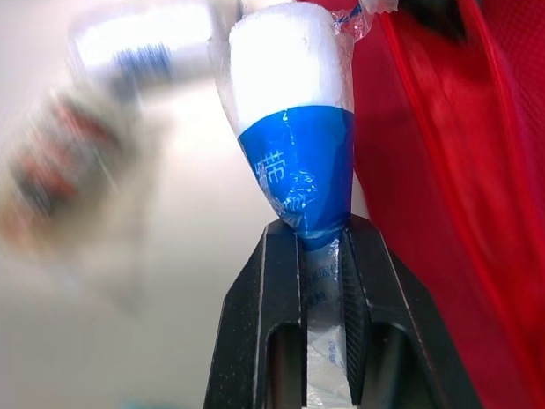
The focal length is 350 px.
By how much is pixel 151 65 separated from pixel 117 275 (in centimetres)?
11.4

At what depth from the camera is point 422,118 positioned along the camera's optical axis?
174 mm

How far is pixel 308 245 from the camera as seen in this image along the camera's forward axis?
79 mm

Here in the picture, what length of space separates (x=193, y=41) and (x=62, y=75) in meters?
0.074

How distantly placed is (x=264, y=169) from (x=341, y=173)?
0.70 inches

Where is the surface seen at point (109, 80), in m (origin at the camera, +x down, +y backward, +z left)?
(-0.068, -0.189, 0.089)

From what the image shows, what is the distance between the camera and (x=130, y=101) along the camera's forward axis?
18.6cm

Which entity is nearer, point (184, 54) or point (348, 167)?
point (348, 167)

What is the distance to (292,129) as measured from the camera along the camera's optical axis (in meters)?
0.077

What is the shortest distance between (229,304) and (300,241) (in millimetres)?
23

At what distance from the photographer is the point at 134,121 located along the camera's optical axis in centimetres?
18.4

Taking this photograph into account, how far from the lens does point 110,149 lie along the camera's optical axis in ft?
0.589

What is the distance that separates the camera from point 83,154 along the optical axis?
178 millimetres

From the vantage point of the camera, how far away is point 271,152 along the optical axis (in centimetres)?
7.9

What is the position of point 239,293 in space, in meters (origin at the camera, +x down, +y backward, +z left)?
(0.017, -0.066, 0.006)

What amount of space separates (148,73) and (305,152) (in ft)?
0.492

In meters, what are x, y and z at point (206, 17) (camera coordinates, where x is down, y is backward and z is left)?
(-0.108, -0.198, 0.038)

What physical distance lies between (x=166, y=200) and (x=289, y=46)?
11.4 cm

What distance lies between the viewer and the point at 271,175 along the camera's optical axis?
8.0cm

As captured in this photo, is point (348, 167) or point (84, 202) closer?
point (348, 167)

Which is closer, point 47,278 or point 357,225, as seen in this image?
point 357,225
